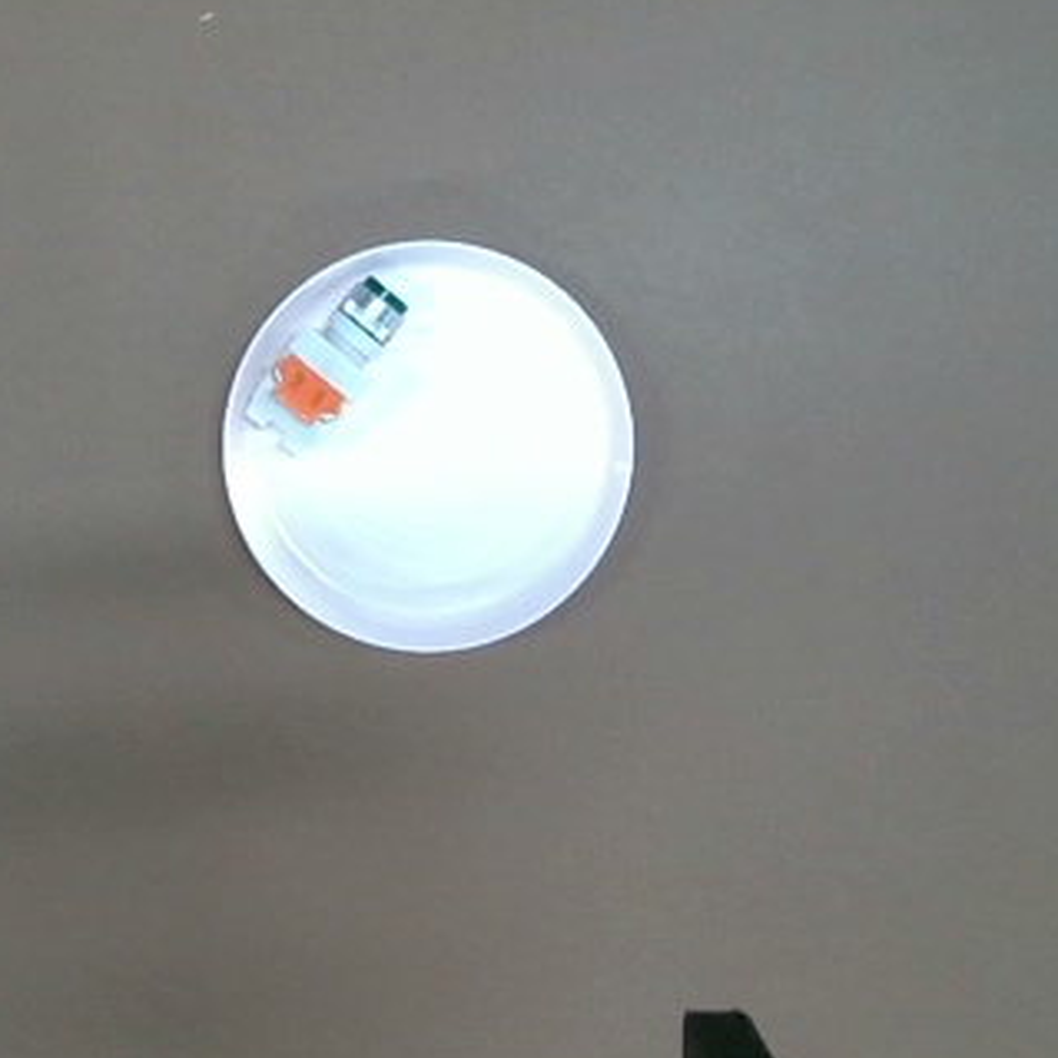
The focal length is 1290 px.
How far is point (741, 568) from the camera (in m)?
0.60
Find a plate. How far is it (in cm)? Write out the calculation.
Pixel: (459, 499)
Opposite edges: (283, 592), (572, 303)
Span in the image = sqrt((572 - 283)^2 + (592 - 303)^2) = 409 px
Real span: about 18.4 cm
Distance from the camera = focal length * real span / span in the image = 1290 * 18.4 / 409 = 58.0 cm
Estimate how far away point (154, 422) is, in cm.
59.8
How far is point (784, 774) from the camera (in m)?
0.61
